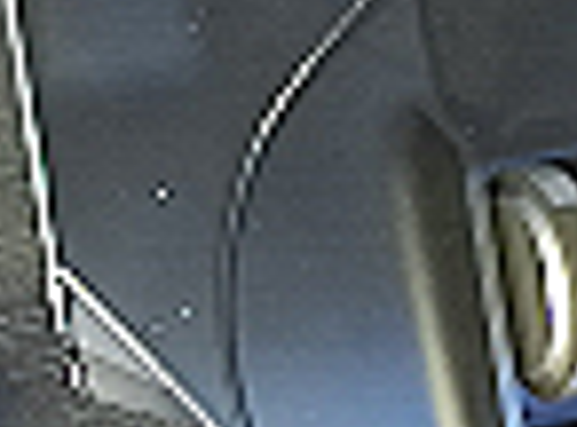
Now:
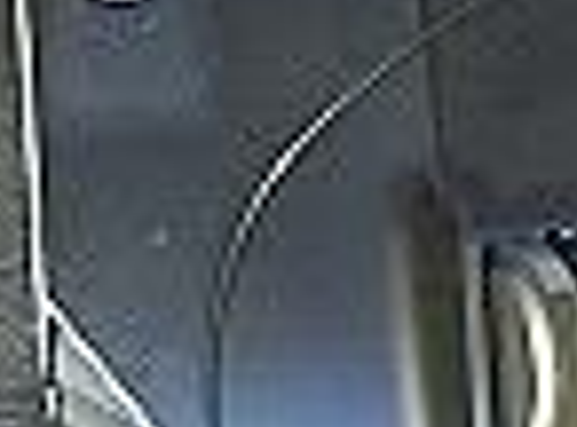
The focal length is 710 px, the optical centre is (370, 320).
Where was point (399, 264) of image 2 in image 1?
[404, 202]
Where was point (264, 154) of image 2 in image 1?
[258, 100]
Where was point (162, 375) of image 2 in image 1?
[179, 330]
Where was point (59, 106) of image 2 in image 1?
[51, 73]
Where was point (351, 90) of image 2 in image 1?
[339, 23]
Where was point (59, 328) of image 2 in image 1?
[75, 295]
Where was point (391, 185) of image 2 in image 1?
[390, 123]
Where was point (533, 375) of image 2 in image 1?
[547, 295]
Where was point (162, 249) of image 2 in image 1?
[166, 207]
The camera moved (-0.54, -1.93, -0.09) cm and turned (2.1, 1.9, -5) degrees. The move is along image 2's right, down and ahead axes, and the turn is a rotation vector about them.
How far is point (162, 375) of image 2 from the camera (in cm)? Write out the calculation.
Match in image 1: (179, 330)
Lens distortion: small
With the camera's turn undone = (179, 330) rotated by (-2.1, -1.9, 5) degrees = (152, 338)
Parallax in y = 338 − 375 = -37 px
Pixels from centre = 338 − 320 = 18 px
Depth = (focal length × move down − pixels from centre × move ahead) / parallax = (710 × (-1.93) − 18 × (-0.09)) / (-37) = (-1370.3 − (-1.62)) / (-37) = -1368.68 / (-37) = 37.0 cm
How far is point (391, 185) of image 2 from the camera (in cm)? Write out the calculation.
Match in image 1: (390, 123)
Lens distortion: small
With the camera's turn undone = (390, 123) rotated by (-2.1, -1.9, 5) degrees = (382, 152)
Parallax in y = 152 − 185 = -33 px
Pixels from centre = 152 − 320 = -168 px
Depth = (focal length × move down − pixels from centre × move ahead) / parallax = (710 × (-1.93) − (-168) × (-0.09)) / (-33) = (-1370.3 − 15.12) / (-33) = -1385.42 / (-33) = 42.0 cm
